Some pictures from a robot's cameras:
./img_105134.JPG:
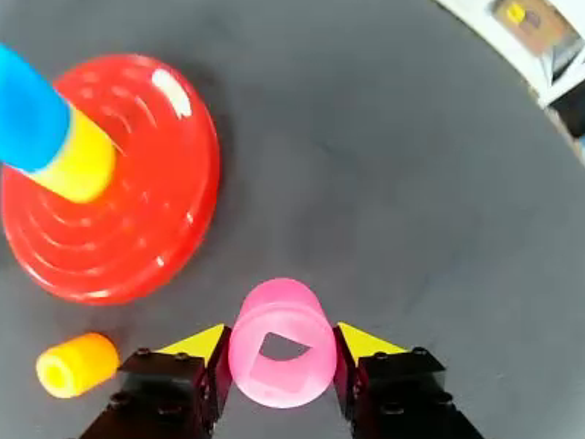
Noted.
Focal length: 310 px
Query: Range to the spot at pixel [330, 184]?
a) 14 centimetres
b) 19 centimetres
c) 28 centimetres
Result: b
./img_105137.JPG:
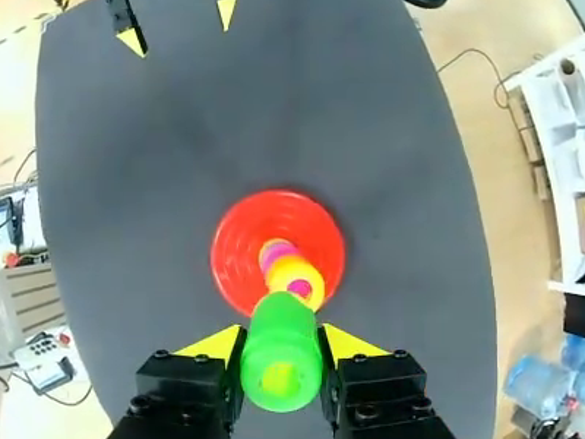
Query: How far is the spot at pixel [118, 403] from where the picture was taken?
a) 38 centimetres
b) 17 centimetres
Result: a
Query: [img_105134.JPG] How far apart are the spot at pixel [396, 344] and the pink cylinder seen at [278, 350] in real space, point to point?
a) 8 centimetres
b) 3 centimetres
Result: a
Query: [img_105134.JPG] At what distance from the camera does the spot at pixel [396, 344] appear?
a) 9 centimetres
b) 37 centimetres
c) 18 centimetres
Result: c
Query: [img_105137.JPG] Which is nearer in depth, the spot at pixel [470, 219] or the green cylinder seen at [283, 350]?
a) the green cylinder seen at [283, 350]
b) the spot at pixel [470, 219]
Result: a
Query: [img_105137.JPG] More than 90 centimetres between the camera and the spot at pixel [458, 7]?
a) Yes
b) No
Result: a
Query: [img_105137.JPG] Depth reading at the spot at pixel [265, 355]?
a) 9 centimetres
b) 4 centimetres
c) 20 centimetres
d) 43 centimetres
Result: a
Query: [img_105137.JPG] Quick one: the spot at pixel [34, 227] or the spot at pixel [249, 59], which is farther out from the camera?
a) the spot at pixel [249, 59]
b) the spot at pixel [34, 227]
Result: b
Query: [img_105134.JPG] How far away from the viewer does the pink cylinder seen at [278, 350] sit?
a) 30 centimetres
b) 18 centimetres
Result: b
